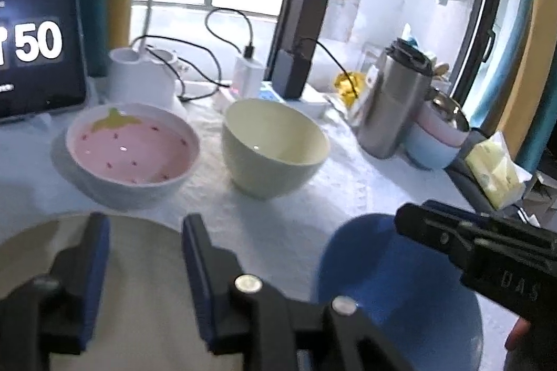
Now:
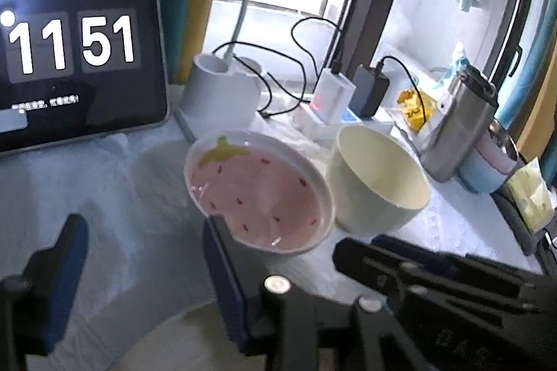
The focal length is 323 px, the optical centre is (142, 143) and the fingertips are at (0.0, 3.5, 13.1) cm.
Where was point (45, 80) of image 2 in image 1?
out of view
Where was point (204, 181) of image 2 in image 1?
[99, 144]
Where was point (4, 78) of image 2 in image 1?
out of view
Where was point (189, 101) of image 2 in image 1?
[110, 89]
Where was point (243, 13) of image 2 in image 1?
[151, 11]
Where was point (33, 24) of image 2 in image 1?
out of view
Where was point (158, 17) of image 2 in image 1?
[78, 21]
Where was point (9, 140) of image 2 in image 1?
out of view
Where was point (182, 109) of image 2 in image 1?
[105, 96]
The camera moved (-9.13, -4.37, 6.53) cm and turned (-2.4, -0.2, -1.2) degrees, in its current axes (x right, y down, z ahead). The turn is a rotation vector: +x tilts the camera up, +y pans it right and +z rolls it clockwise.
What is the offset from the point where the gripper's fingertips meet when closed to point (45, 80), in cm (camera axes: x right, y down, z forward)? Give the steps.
Match in image 1: out of view, so can't triangulate
Depth ≈ 26.9 cm
Right of the camera ≈ -8.4 cm
Down from the camera ≈ -5.5 cm
Offset = (right, down, depth) − fingertips = (-8.4, -5.5, 26.9) − (0.0, 3.5, 13.1) = (-8.4, -9.0, 13.8) cm
Would the fingertips close on that exact spot? no
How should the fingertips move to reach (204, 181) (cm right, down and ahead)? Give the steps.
Match in image 1: (99, 144)
Lens distortion: small
Corrected for the turn = (99, 144) rotated by (2.4, 0.2, 1.2) degrees = (100, 130)
Parallax in x = 100 − 204 = -104 px
Pixels from centre = 100 − 142 = -42 px
Depth = (focal length × move right − pixels from centre × move ahead) ÷ parallax = (323 × (-9.13) − (-42) × 6.53) ÷ (-104) = (-2948.99 − (-274.26)) ÷ (-104) = -2674.73 ÷ (-104) = 25.7 cm
Right of the camera = (x − centre x) × depth ÷ focal length = (204 − 142) × 25.7 ÷ 323 = 4.9 cm
Down from the camera = (y − centre y) × depth ÷ focal length = (181 − 143) × 25.7 ÷ 323 = 3.0 cm
Offset = (right, down, depth) − fingertips = (4.9, 3.0, 25.7) − (0.0, 3.5, 13.1) = (4.9, -0.5, 12.6) cm
Would the fingertips close on that exact spot? no
